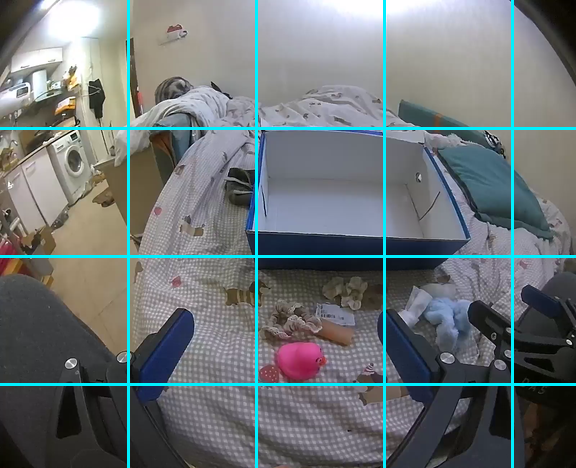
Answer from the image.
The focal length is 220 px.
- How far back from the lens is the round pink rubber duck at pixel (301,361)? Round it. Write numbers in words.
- twenty centimetres
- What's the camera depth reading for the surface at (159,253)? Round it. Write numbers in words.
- thirty-six centimetres
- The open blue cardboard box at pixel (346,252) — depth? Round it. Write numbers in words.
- thirty centimetres
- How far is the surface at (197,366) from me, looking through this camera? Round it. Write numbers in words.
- twenty-one centimetres
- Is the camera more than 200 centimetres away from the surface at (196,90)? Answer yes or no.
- no
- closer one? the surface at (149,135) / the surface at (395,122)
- the surface at (149,135)
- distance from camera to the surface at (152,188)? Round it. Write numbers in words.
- seventy-six centimetres
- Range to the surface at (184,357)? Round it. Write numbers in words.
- twenty-two centimetres
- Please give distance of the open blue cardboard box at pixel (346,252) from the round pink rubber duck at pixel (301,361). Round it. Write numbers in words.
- sixteen centimetres
